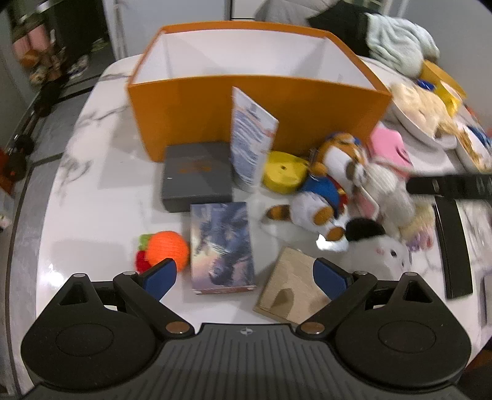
Would pulling the wooden block near (294, 289) toward the knitted orange near (168, 251) mean dragging it to the left in the image?

yes

To avoid crossing, the arm entering from the image's left edge should take which object, the yellow tape roll or the knitted orange near (168, 251)?

the knitted orange

